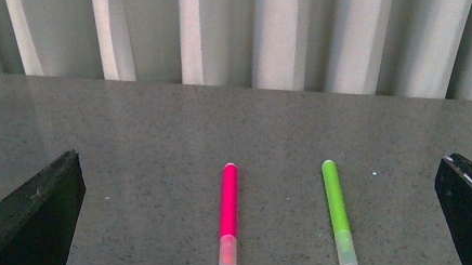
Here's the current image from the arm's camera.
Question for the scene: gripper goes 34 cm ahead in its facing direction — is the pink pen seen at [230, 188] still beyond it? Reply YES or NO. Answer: NO
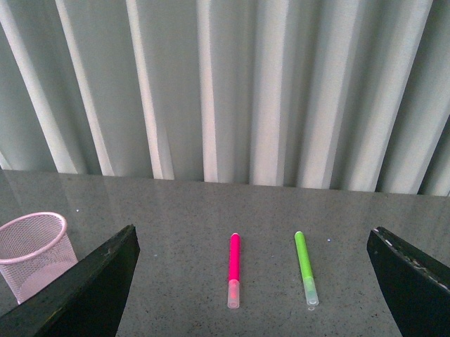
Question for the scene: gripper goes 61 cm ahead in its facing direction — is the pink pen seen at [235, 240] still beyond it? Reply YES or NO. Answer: NO
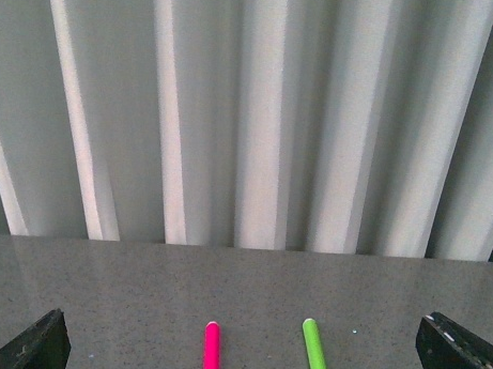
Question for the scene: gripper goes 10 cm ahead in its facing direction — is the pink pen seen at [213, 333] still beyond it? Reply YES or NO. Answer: YES
